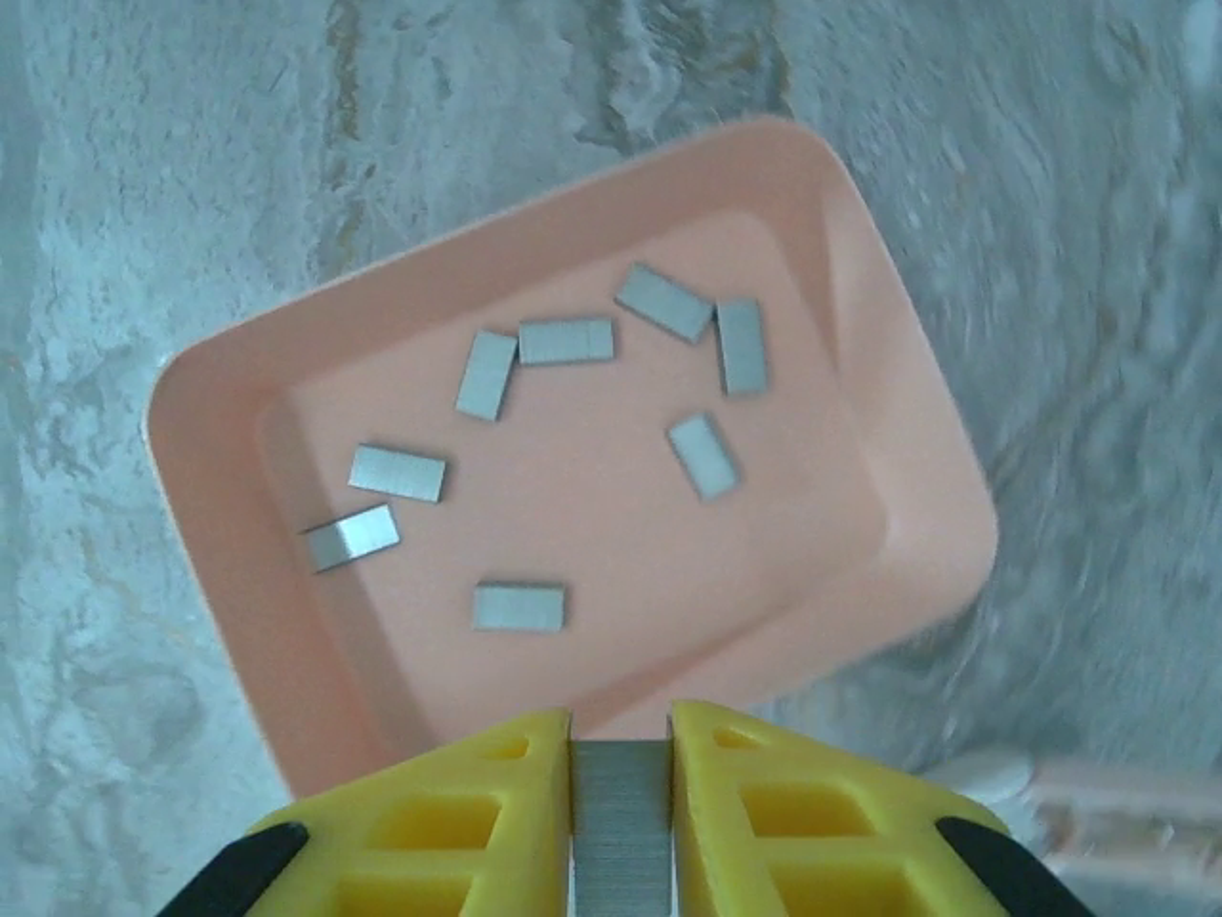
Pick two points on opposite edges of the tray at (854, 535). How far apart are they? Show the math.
True span ≈ 18.2 cm
Edge pixels: (217, 623), (925, 340)
Span in the image = √((925 − 217)² + (623 − 340)²) = 762 px
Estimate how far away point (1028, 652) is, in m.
0.224
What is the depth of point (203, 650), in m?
0.213
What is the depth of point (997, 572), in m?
0.224
